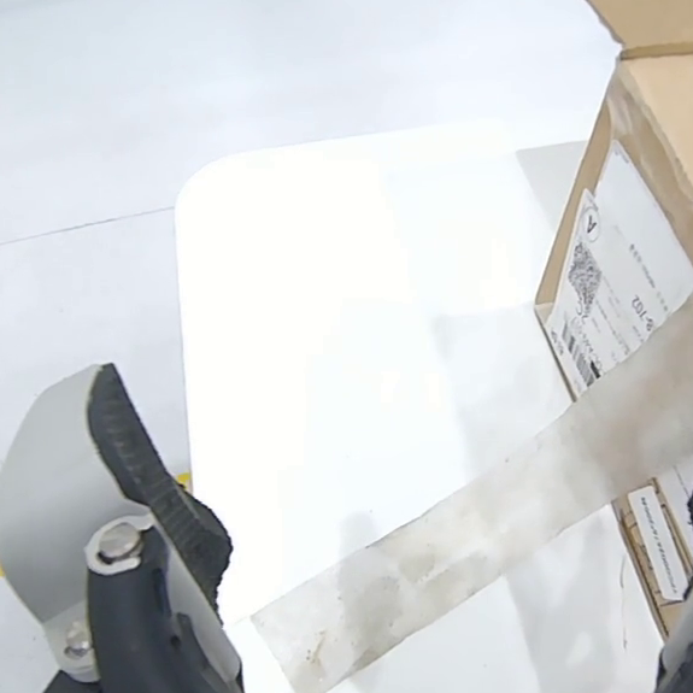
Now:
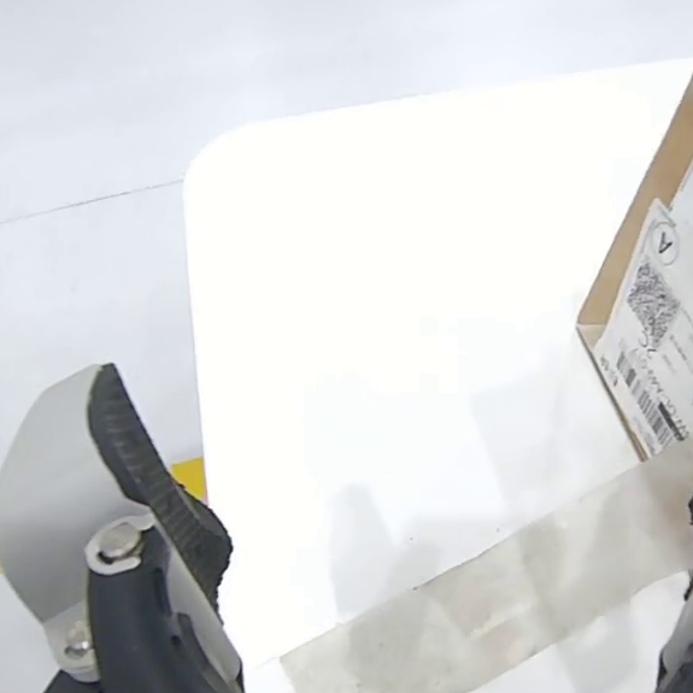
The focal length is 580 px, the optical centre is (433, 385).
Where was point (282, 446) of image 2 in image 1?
[259, 430]
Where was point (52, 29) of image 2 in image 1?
[47, 62]
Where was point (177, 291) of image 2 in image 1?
[163, 312]
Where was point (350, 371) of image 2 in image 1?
[320, 367]
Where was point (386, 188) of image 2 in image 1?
[356, 210]
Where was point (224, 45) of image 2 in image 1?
[214, 80]
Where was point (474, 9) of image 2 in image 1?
[452, 50]
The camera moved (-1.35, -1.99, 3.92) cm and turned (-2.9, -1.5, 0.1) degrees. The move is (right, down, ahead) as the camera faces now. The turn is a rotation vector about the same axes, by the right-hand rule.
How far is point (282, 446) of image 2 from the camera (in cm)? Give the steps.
Same point in image 1: (259, 430)
Lens distortion: small
Corrected for the turn = (259, 430) rotated by (2.9, 1.5, -0.1) degrees = (276, 401)
Disparity in y = 401 - 446 = -45 px
Pixels from centre = 401 - 385 = 16 px
Depth = (focal length · move down - pixels from centre · move ahead) / disparity = (580 · (-1.99) - 16 · 3.92) / (-45) = (-1154.2 - 62.72) / (-45) = -1216.92 / (-45) = 27.0 cm
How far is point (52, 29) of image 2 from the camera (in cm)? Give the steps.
Same point in image 1: (47, 62)
Lens distortion: too large to triangulate
Depth ≈ 133.7 cm
